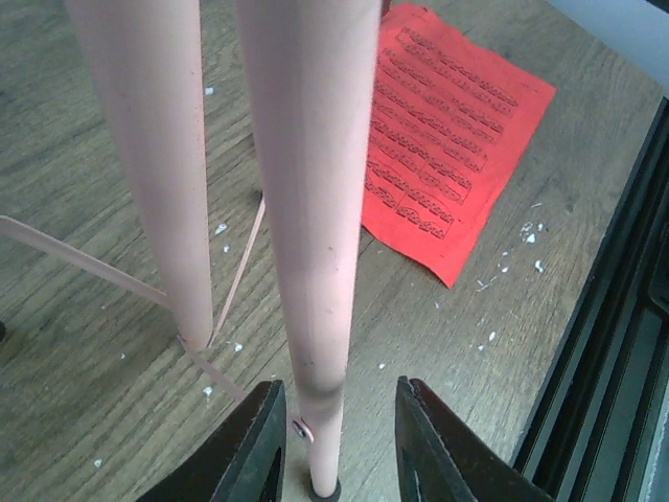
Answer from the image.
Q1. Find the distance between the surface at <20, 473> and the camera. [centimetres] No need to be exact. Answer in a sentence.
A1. The depth is 22 centimeters.

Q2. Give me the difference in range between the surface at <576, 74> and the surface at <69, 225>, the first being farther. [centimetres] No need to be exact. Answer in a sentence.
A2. The surface at <576, 74> sits 23 centimeters further back.

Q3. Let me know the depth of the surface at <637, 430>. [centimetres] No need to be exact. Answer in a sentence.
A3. That's 32 centimeters.

